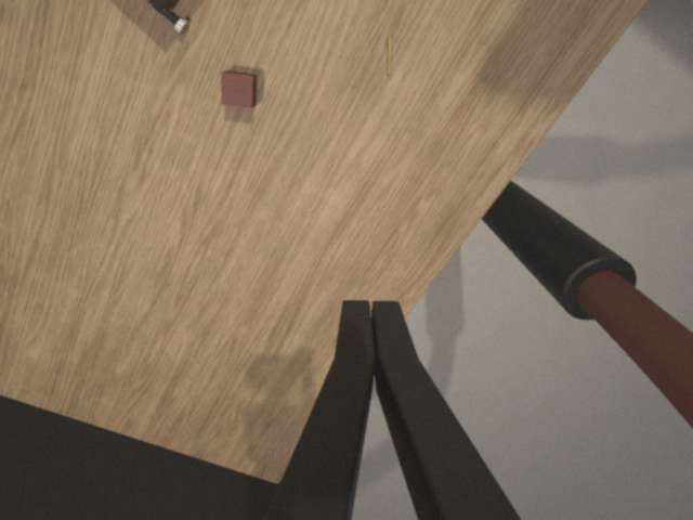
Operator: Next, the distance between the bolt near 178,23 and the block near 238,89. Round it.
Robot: 7 centimeters
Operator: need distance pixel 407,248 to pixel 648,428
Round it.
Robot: 193 centimeters
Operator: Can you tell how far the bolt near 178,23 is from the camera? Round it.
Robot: 36 centimeters
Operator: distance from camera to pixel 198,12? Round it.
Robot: 37 centimeters
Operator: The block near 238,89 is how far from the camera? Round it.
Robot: 37 centimeters
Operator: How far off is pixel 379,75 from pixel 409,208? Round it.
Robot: 14 centimeters
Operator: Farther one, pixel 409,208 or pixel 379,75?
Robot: Pixel 409,208
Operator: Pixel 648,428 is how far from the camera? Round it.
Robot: 177 centimeters
